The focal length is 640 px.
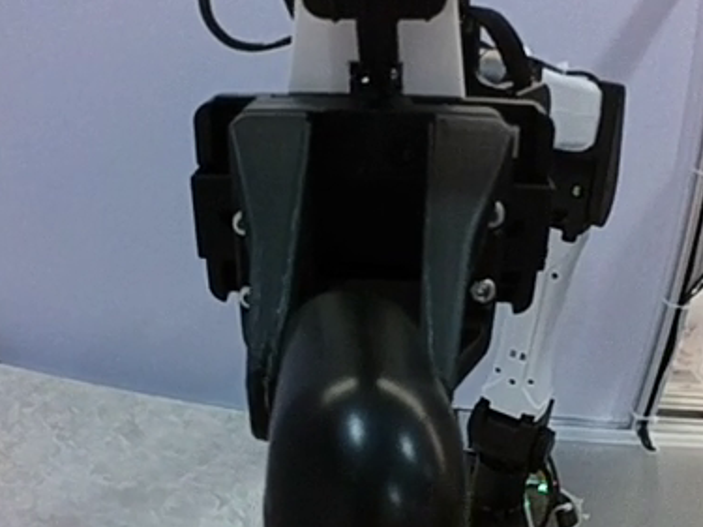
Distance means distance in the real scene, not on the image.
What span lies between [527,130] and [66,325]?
87.4cm

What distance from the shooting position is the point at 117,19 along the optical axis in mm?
763

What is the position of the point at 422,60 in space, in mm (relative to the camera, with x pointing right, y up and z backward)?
(20, 56, -171)

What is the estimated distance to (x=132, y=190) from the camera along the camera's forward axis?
82.6 centimetres

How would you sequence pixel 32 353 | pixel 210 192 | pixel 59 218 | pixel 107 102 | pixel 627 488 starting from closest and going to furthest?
pixel 210 192, pixel 627 488, pixel 107 102, pixel 59 218, pixel 32 353

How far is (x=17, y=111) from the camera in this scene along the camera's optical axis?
2.654ft

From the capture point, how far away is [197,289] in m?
0.860

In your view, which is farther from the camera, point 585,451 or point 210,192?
point 585,451

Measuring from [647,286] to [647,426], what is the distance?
21.2cm

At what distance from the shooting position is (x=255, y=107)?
16.3 cm

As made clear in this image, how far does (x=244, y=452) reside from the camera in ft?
2.423

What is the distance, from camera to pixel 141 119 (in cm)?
79.8

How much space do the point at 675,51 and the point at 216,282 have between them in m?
0.751

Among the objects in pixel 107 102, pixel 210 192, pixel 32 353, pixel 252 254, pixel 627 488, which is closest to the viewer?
pixel 252 254

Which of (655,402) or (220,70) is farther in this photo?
(655,402)

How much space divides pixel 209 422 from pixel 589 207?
0.541 metres

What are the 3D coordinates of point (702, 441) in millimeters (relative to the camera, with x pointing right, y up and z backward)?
(526, -268, -837)

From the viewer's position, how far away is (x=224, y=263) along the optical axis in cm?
19.1

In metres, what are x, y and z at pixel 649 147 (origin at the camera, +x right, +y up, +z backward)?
(0.387, 0.149, -0.759)

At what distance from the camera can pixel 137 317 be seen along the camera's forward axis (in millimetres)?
877

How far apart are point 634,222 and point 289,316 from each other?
0.777m

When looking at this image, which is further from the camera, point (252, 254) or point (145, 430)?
point (145, 430)

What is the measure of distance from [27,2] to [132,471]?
0.641 meters
